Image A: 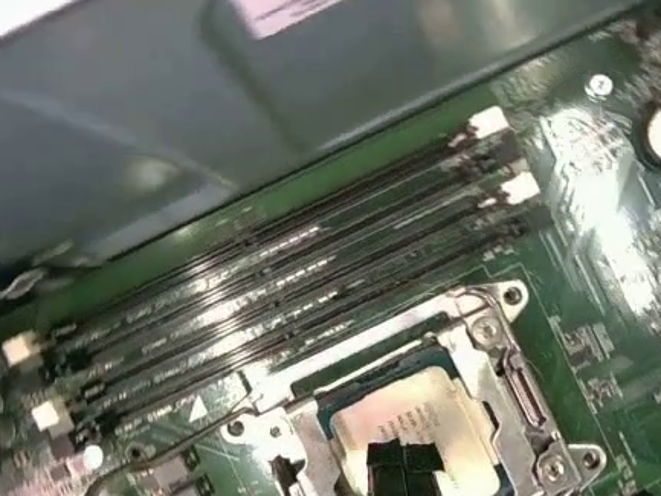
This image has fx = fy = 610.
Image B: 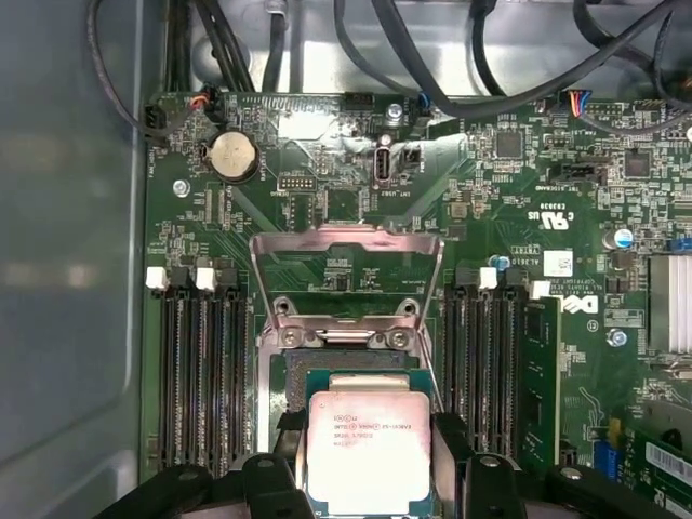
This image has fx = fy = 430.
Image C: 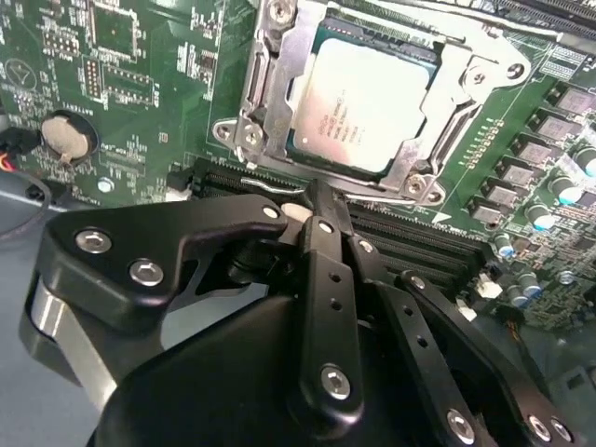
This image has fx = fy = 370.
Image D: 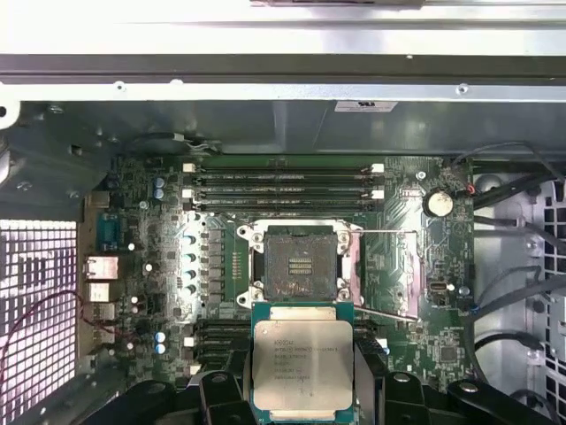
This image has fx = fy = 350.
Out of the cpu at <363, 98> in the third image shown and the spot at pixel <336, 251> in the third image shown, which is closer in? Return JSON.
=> {"result": "spot at pixel <336, 251> in the third image shown"}
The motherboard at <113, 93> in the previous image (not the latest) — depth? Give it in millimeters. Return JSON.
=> {"result_mm": 149}
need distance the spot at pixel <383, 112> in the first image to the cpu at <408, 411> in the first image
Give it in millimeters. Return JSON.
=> {"result_mm": 88}
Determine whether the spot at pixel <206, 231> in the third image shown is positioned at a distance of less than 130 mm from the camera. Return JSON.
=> {"result": true}
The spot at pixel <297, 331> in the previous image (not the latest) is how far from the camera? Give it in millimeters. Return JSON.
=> {"result_mm": 75}
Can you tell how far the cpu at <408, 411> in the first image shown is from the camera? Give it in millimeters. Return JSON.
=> {"result_mm": 178}
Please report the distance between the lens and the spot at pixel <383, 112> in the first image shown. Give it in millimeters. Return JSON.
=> {"result_mm": 174}
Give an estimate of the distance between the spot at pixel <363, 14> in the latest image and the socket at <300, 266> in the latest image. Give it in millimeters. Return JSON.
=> {"result_mm": 232}
